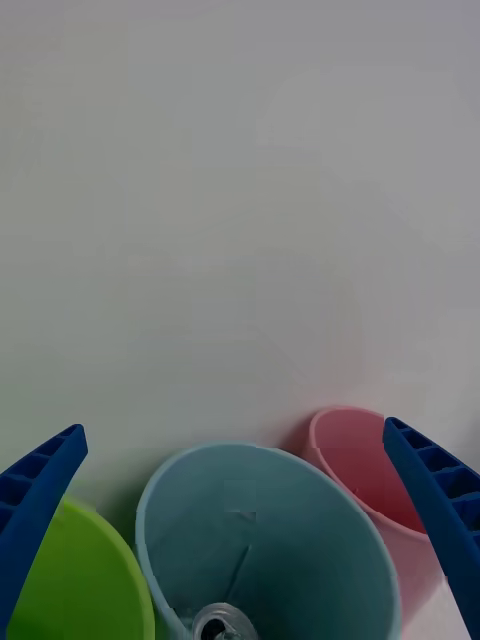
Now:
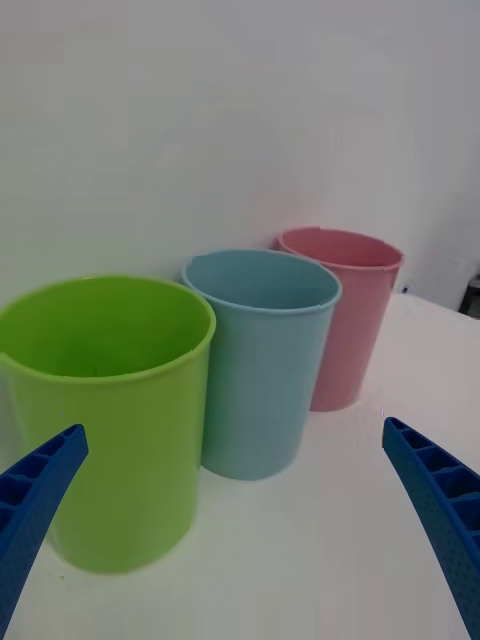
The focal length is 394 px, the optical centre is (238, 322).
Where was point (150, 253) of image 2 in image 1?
[109, 439]
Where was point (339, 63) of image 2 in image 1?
[445, 220]
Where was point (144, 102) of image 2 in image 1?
[150, 237]
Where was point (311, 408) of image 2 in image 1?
out of view
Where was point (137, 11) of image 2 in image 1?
[171, 108]
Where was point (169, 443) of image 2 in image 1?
out of view
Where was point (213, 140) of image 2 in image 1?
[249, 297]
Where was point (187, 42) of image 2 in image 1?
[244, 164]
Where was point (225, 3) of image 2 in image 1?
[316, 123]
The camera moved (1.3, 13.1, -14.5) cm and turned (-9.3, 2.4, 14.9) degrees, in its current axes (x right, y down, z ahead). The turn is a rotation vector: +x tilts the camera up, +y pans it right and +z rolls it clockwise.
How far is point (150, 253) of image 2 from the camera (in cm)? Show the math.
Same point in image 1: (109, 439)
Lens distortion: small
Corrected for the turn = (109, 439) rotated by (9.3, -2.4, -14.9) degrees = (122, 404)
Shift in y = 404 - 253 = 151 px
Pixels from centre = 404 - 322 = 82 px
Depth = (focal length * move down - pixels from centre * move ahead) / shift = (394 * 13.1 - 82 * (-14.5)) / 151 = (5161.4 - (-1189)) / 151 = 6350.4 / 151 = 42.1 cm
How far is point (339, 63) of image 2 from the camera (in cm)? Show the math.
Same point in image 1: (445, 220)
Lens distortion: small
Corrected for the turn = (445, 220) rotated by (9.3, -2.4, -14.9) degrees = (395, 100)
Shift in x = 395 - 339 = 56 px
Pixels from centre = 395 - 238 = 157 px
Depth = (focal length * move right - pixels from centre * move ahead) / shift = (394 * 1.3 - 157 * (-14.5)) / 56 = (512.2 - (-2276.5)) / 56 = 2788.7 / 56 = 49.8 cm
